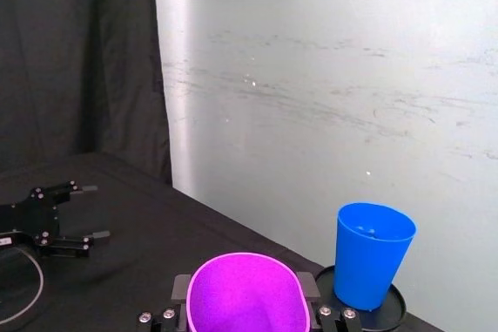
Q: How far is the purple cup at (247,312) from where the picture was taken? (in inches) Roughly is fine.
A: It's 7 inches away.
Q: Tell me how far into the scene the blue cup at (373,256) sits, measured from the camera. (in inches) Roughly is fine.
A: That's 11 inches.
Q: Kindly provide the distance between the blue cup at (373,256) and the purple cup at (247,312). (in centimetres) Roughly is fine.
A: Approximately 15 centimetres.
